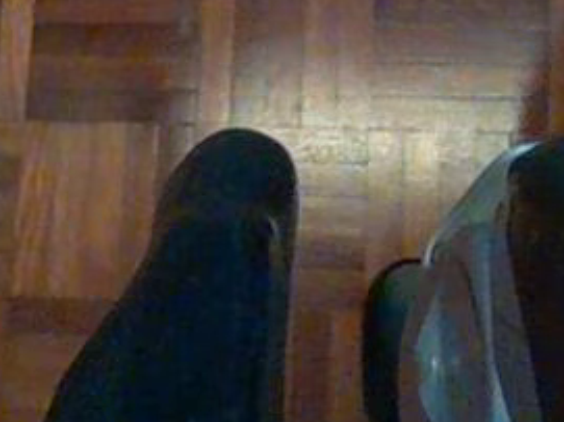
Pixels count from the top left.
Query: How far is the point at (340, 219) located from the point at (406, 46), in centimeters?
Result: 13 centimeters
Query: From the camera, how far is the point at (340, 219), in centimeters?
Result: 57 centimeters
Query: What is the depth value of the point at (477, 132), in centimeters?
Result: 57 centimeters
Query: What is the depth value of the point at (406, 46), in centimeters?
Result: 57 centimeters
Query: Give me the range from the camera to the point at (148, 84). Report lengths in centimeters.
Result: 59 centimeters
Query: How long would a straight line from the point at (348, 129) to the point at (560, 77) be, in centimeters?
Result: 15 centimeters
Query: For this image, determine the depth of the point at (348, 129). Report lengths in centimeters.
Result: 58 centimeters
